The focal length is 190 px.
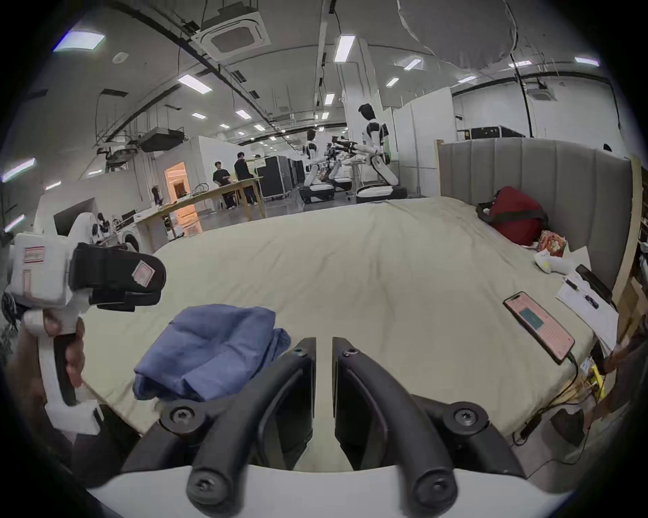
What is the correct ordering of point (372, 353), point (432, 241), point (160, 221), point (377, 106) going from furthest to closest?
point (377, 106), point (160, 221), point (432, 241), point (372, 353)

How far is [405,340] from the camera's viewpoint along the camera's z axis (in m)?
0.24

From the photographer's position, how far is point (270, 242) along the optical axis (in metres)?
0.69

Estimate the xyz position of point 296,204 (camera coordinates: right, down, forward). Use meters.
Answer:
(-0.615, -1.217, 4.127)

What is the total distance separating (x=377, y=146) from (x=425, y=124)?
3.700 ft

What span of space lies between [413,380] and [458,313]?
0.483 feet

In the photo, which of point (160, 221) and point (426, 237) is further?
point (160, 221)

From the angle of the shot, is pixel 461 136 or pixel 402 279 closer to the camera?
pixel 402 279

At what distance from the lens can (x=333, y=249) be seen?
54.6 centimetres

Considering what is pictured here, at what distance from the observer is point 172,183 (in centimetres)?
558.9

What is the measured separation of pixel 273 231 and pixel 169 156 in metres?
7.89

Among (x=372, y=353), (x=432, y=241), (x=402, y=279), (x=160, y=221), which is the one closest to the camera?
(x=372, y=353)

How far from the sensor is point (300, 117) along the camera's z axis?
6.85 meters

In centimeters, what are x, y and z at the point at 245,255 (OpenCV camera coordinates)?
(-27.2, -1.5, 62.4)

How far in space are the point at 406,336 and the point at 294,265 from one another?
332mm

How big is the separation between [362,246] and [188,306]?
0.49 m

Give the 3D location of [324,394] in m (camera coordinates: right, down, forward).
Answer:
(0.000, 0.160, 0.190)

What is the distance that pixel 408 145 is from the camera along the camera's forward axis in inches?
113.66

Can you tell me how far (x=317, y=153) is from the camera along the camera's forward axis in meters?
3.36

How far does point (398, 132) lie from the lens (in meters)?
3.07

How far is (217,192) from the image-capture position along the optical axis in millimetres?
1708

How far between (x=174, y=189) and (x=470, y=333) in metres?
8.73

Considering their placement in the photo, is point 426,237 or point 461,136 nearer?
point 426,237
